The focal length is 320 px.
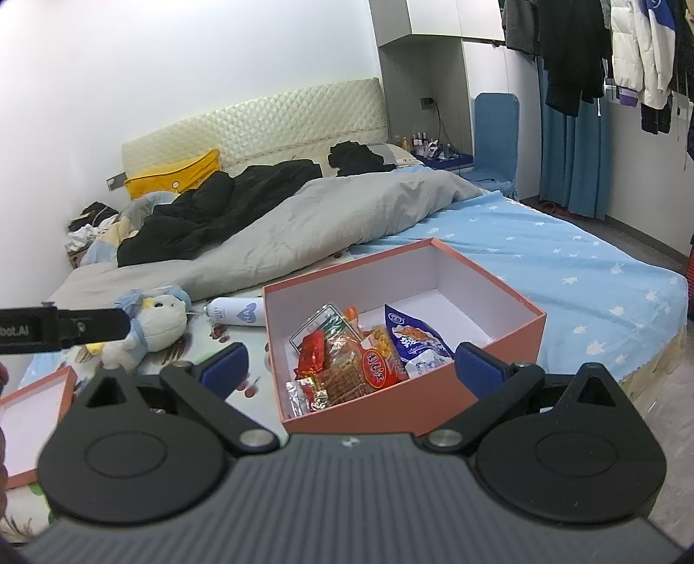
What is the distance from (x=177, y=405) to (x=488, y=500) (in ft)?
0.248

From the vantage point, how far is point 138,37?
4.414 ft

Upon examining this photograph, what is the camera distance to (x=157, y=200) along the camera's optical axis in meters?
1.398

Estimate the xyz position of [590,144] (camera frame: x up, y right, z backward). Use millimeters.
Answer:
(866, 1651, -1652)

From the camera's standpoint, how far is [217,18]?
1476mm

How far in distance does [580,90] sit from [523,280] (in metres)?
1.168

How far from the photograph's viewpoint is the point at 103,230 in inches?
59.02

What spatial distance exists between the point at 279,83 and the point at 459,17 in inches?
48.74

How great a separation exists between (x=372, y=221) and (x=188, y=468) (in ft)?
2.669

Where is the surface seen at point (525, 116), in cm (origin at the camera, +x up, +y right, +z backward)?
(110.7, 125.8, -189.7)

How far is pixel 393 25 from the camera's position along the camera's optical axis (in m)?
1.543

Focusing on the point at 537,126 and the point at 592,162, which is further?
the point at 537,126

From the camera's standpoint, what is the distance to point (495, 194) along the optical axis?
1009 mm

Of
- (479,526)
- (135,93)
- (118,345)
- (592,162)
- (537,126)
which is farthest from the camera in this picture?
(537,126)

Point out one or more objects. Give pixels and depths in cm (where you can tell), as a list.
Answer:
- orange box (499,334)
- bed (586,269): 58.6 cm

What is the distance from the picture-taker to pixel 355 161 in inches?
59.78

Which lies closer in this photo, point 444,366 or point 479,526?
point 479,526

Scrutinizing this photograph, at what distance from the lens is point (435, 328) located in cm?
54.3
